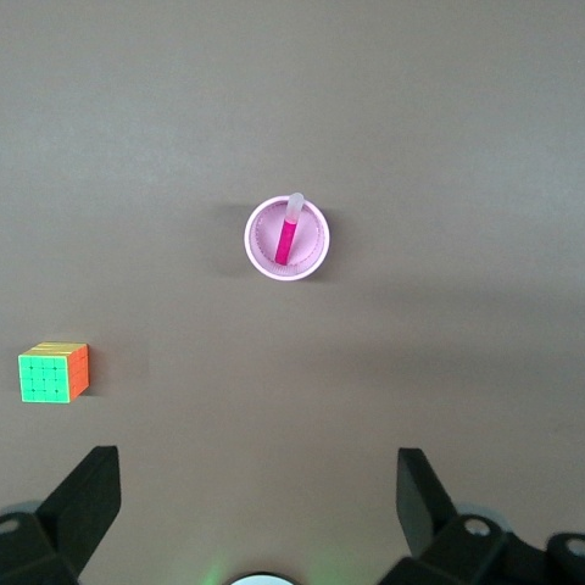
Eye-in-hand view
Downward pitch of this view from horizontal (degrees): 81°
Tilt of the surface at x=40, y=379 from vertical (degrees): 89°
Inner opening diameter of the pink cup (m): 0.08 m
